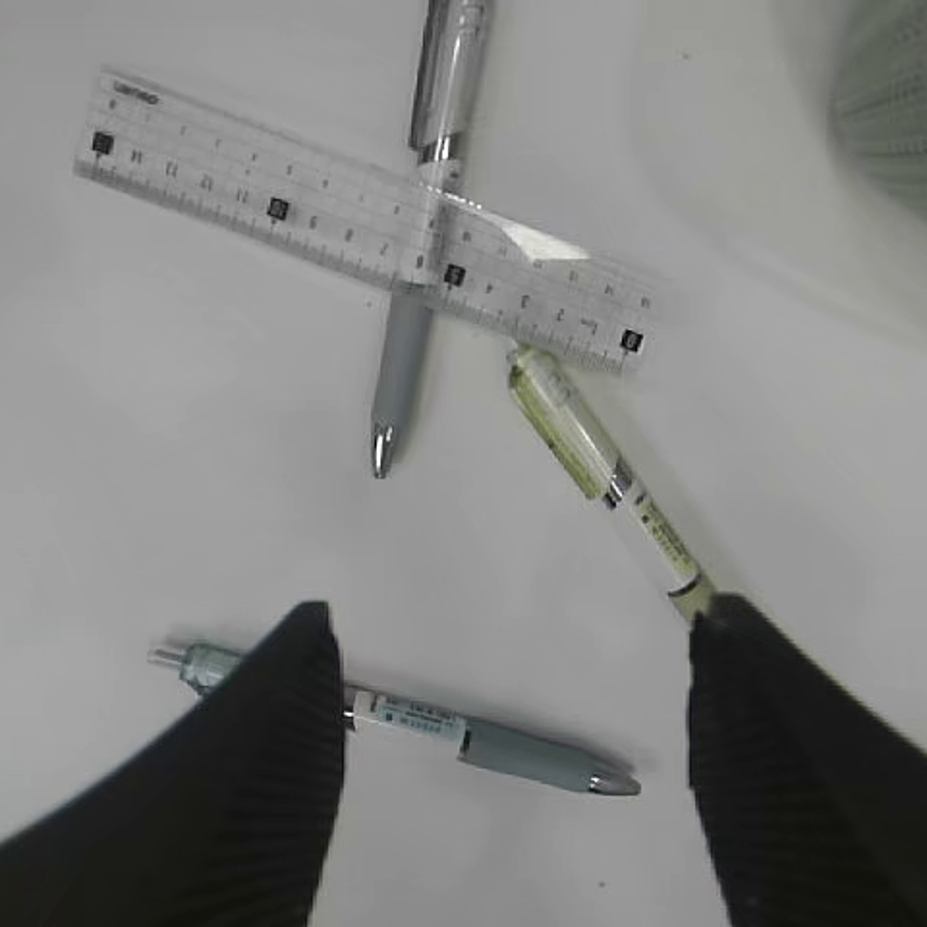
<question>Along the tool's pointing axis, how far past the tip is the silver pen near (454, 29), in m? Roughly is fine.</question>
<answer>0.16 m.</answer>
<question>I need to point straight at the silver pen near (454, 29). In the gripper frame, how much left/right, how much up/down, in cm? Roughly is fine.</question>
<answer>Left: 1 cm, then up: 7 cm.</answer>
